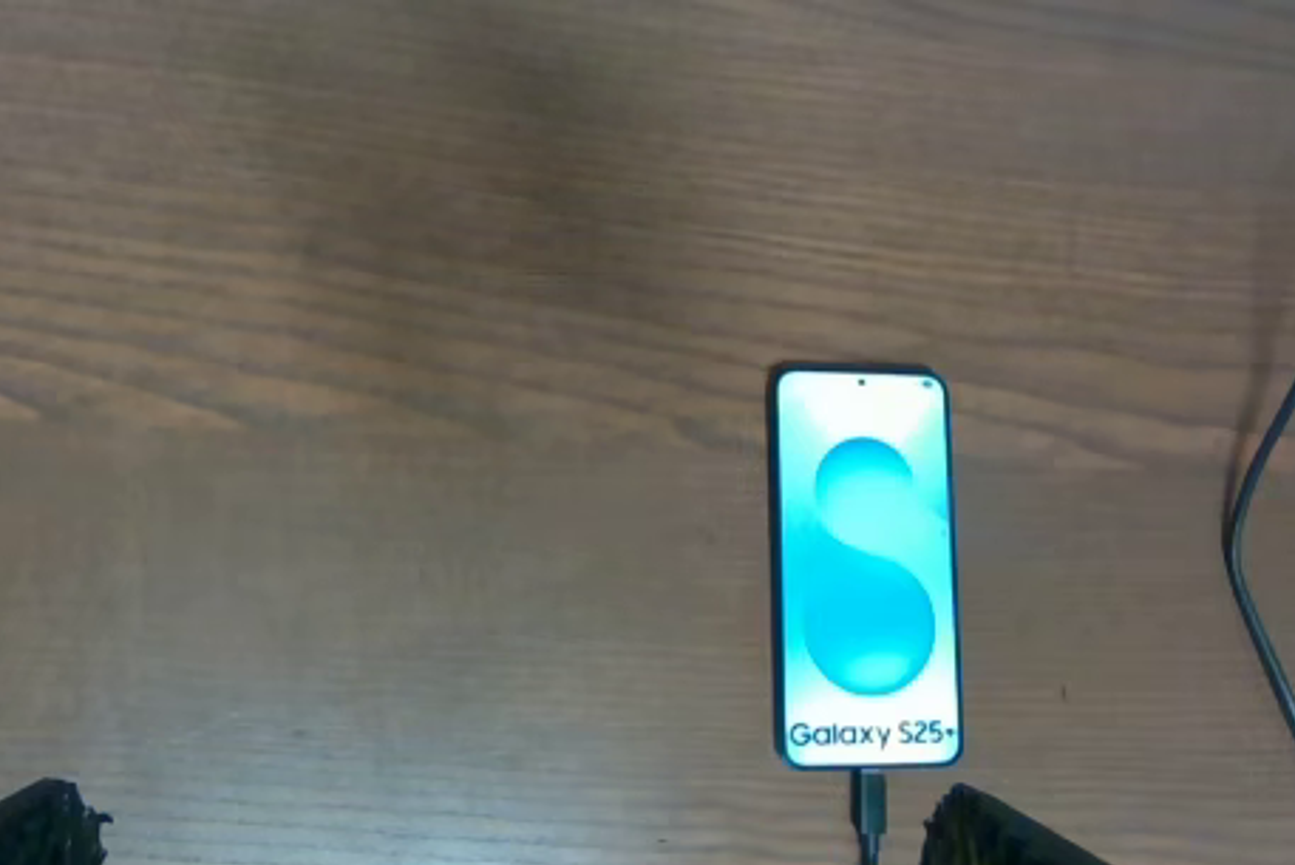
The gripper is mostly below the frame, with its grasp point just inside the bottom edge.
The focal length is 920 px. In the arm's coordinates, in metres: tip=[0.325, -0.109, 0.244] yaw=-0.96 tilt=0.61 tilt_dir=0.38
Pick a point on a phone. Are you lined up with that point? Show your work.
Phone: pixel (860, 415)
Going straight down, the gripper lands at: (405, 694)
Offset right in the image ≈ 0.177 m
Offset up in the image ≈ 0.110 m
Image right, in the arm's axes = (cos(yaw), sin(yaw)) = (cos(-0.96), sin(-0.96)) = (0.574, -0.819)
Image up, in the arm's axes = (-sin(yaw), cos(yaw)) = (0.819, 0.574)
Move = offset right × image right + offset up × image up = 0.177 × (0.574, -0.819) + 0.110 × (0.819, 0.574) = (0.192, -0.082) m
Goal = tip + move = (0.325, -0.109) + (0.192, -0.082) = (0.517, -0.191) m
Distance to move = √(0.192² + (-0.082)²) = 0.209 m
Lined up (within 0.02 m)? 0.209 ≥ 0.02, so no
